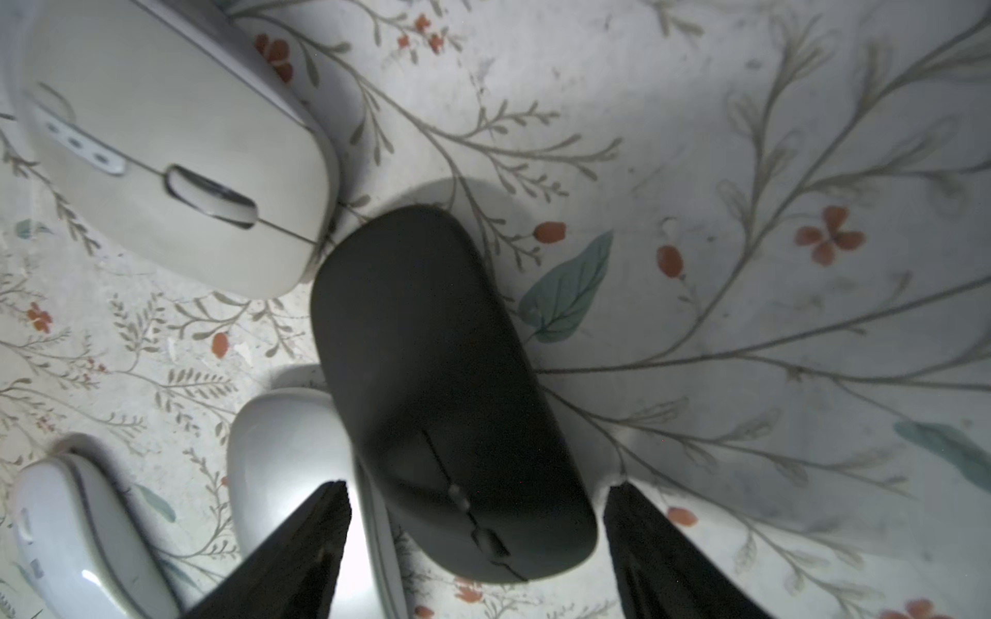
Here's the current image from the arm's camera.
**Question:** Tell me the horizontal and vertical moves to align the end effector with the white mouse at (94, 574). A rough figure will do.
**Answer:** left: 0.17 meters; down: 0.08 meters

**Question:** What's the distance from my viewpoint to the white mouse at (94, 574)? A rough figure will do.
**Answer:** approx. 0.15 meters

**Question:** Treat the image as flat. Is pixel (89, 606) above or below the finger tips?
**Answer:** below

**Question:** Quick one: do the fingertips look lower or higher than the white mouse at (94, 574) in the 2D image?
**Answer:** higher

